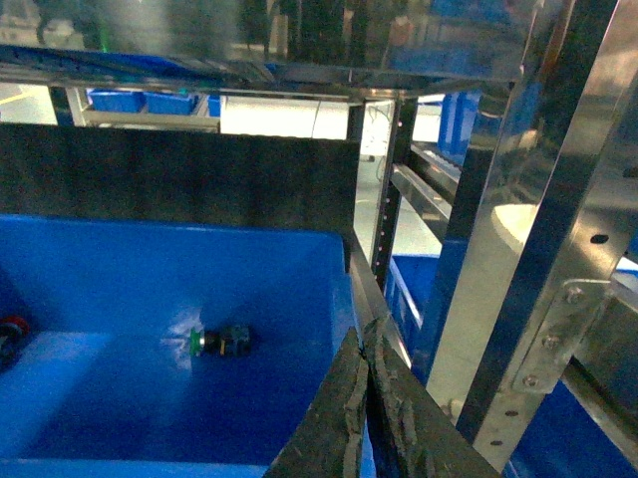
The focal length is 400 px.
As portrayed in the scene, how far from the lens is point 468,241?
236 millimetres

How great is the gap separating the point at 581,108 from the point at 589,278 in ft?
0.439

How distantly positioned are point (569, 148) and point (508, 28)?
0.114 metres

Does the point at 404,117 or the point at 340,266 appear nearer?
the point at 340,266

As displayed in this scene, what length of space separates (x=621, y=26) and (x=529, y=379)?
281 millimetres

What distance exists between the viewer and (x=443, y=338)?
0.278m

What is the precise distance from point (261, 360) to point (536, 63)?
448 mm

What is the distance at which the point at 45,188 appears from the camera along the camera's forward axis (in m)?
0.494

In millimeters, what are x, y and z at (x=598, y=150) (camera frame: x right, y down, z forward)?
(167, -58, 243)

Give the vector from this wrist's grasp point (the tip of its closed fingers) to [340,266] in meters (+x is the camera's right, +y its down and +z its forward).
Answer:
(0.007, -0.001, 0.323)

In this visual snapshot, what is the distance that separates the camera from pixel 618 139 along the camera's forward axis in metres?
0.239

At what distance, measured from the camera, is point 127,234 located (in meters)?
0.497

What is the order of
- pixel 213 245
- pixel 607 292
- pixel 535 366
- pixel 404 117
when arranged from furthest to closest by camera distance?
pixel 404 117 > pixel 213 245 > pixel 535 366 > pixel 607 292

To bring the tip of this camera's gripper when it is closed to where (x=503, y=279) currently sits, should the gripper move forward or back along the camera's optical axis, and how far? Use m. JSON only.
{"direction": "forward", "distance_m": 0.147}

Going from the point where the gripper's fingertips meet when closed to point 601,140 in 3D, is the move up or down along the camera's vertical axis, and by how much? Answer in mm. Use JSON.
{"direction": "up", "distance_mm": 86}

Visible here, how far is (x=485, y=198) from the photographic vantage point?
0.219 metres

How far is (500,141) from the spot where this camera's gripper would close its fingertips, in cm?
14.9

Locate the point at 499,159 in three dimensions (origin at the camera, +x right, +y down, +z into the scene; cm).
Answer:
(9.0, -4.5, 20.7)

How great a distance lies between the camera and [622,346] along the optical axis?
0.299m

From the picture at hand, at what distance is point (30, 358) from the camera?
0.507 metres

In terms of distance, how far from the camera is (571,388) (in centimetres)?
35.2

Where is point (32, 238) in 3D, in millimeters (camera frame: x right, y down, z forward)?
(-365, -9, 499)

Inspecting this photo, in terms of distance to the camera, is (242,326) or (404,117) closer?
(242,326)

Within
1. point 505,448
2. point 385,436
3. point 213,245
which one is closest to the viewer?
point 385,436

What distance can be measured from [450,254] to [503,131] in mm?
89

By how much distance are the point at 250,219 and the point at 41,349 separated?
12.76 inches

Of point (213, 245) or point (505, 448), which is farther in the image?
point (213, 245)
